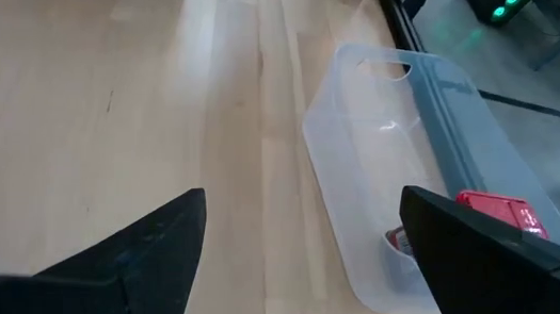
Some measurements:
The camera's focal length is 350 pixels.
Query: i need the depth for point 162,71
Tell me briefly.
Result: Seen from the camera, point 162,71 lies at a depth of 0.294 m.
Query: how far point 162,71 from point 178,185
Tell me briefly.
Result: The vector from point 162,71 to point 178,185 has a length of 0.109 m.
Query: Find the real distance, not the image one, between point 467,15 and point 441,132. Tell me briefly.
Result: The Euclidean distance from point 467,15 to point 441,132 measures 3.019 m.
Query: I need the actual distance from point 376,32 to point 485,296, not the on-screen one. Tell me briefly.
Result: From point 376,32 to point 485,296 it is 0.442 m.
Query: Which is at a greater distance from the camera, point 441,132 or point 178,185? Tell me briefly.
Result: Comparing point 178,185 and point 441,132, the more distant object is point 441,132.
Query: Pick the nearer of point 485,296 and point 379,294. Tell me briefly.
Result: Weighing point 485,296 against point 379,294 for camera distance, the nearer is point 485,296.
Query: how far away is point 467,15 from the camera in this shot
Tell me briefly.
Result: Point 467,15 lies at roughly 2.828 m from the camera.
